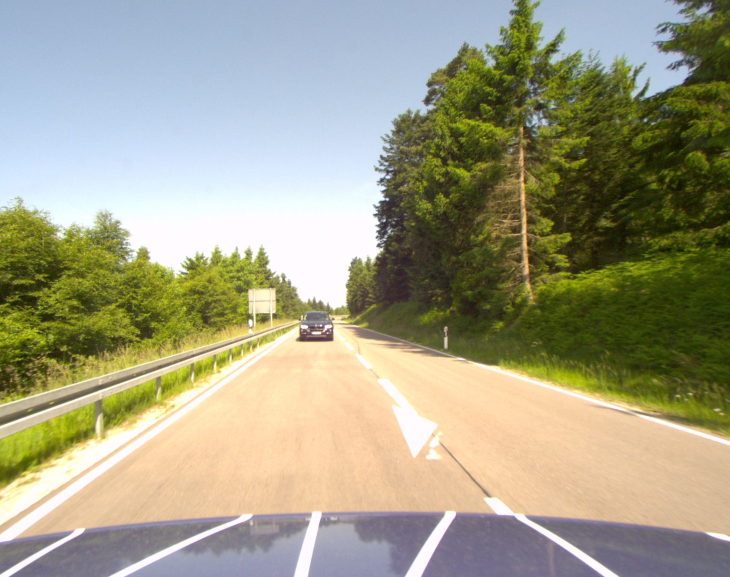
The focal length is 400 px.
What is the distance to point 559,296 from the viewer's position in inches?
628

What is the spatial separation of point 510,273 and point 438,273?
744 centimetres

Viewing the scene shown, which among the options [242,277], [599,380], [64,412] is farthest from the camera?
[242,277]

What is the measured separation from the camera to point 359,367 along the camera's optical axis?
12396mm

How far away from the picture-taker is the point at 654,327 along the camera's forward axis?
11.0 metres

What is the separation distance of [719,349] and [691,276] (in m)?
4.44

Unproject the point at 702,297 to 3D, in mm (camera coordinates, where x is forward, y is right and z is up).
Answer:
(10979, 8243, -296)

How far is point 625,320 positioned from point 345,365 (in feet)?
27.1

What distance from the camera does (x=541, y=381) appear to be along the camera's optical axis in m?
10.8

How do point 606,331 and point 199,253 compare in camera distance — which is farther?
point 199,253

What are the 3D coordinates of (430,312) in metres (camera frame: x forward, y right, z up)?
(33.82, 5.18, -2.09)

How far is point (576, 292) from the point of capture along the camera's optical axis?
652 inches

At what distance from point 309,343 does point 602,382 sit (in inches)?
560

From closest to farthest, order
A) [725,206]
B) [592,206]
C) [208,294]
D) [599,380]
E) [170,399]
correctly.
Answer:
[170,399]
[599,380]
[725,206]
[592,206]
[208,294]

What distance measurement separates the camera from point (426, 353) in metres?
17.9

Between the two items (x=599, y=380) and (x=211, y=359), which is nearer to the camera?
(x=211, y=359)

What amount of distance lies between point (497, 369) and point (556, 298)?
4799mm

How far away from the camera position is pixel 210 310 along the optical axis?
33.2m

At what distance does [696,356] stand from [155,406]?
11281 millimetres

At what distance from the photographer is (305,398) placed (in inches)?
304

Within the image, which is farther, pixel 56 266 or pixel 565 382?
pixel 56 266

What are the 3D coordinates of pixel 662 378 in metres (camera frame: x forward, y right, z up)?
(9.69, 6.57, -2.06)

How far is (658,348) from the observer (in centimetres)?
1041
